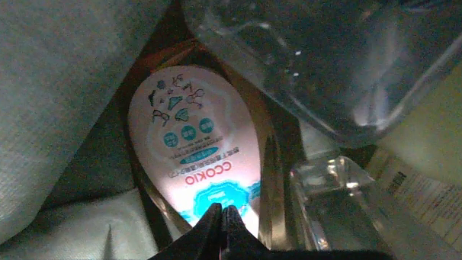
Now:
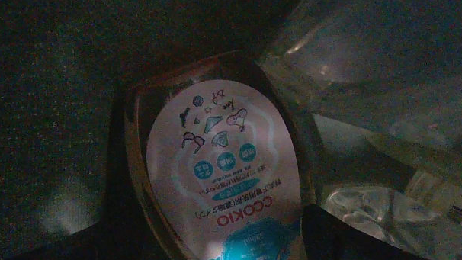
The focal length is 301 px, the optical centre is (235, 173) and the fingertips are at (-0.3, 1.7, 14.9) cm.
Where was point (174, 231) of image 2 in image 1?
[155, 187]
